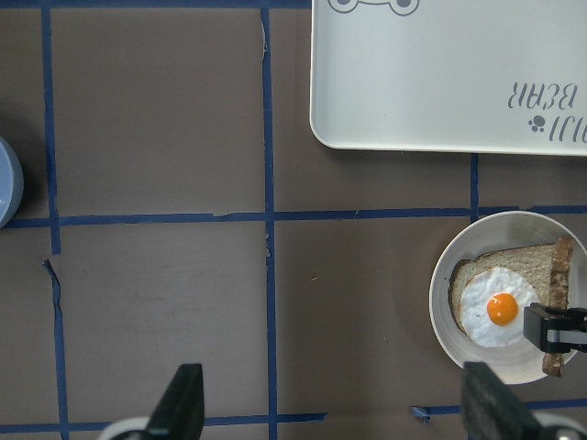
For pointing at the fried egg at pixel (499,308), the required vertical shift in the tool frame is down.
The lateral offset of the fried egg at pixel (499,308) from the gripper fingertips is 8 inches to the right.
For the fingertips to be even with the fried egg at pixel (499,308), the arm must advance 12 inches.
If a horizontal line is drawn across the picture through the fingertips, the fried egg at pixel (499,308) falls above it.
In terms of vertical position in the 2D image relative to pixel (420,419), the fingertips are further up.
